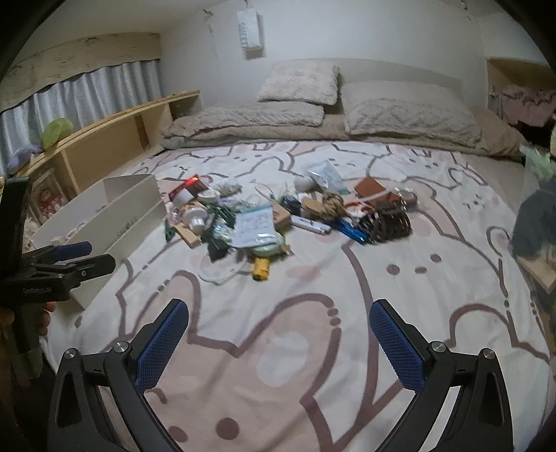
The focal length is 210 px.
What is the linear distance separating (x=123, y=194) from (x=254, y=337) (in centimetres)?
36.0

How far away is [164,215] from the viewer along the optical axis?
465mm

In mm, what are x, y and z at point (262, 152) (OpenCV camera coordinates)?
(-62, -308, 720)

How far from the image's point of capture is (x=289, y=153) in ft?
2.20

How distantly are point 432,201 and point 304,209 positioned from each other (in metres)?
0.29

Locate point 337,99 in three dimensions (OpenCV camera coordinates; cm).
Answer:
(27.8, -68.1, 85.6)

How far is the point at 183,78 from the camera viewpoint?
3.576ft

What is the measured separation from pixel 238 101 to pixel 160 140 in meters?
0.49

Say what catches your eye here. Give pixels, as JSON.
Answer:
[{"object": "wooden shelf", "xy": [104, 146]}]

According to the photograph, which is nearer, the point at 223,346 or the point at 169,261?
the point at 223,346

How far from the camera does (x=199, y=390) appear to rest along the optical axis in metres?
0.17

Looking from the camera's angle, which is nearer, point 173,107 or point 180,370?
point 180,370

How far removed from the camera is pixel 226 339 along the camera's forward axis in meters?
0.21

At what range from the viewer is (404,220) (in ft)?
1.00

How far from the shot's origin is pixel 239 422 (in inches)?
5.48

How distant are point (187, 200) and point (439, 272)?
478 mm

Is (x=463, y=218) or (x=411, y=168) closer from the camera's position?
(x=463, y=218)

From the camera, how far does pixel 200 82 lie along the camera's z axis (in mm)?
1108
